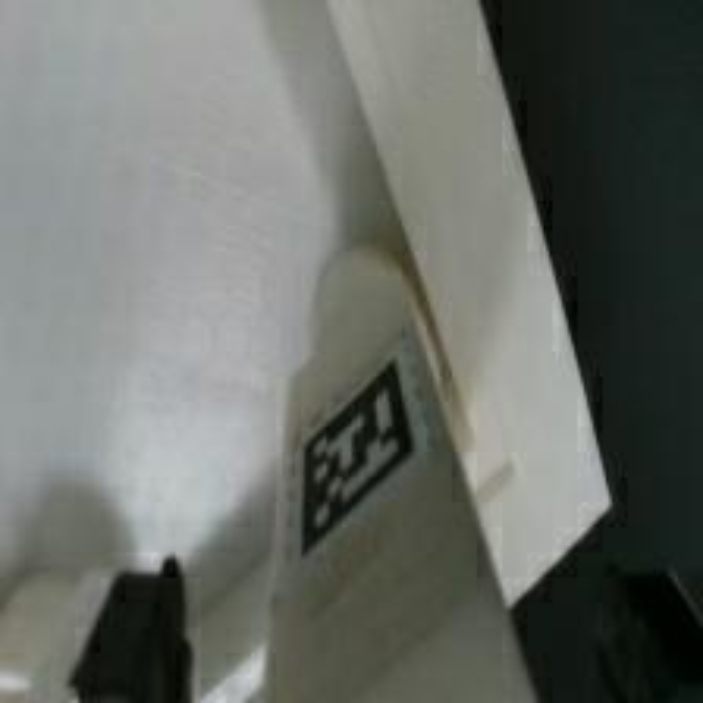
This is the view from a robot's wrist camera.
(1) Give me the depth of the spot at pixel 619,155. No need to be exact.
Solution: 0.14 m.
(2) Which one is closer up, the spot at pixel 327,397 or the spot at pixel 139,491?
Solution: The spot at pixel 327,397.
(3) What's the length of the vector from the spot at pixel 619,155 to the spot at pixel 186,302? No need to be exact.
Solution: 0.12 m.
